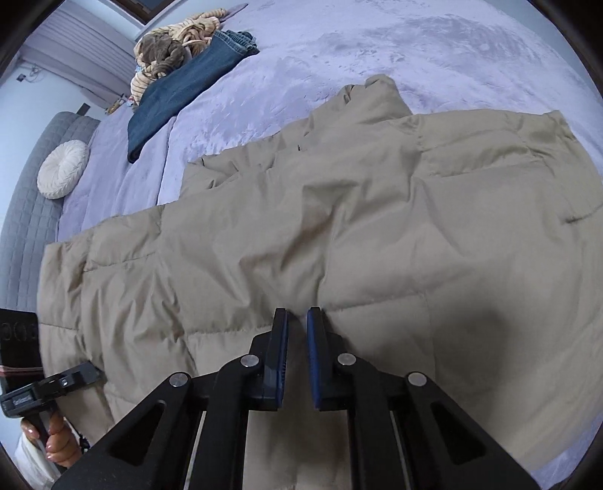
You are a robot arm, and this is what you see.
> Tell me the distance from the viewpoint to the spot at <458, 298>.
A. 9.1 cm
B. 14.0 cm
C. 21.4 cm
A
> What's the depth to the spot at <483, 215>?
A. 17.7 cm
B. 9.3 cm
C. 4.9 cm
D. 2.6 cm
B
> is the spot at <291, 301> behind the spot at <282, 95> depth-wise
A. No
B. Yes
A
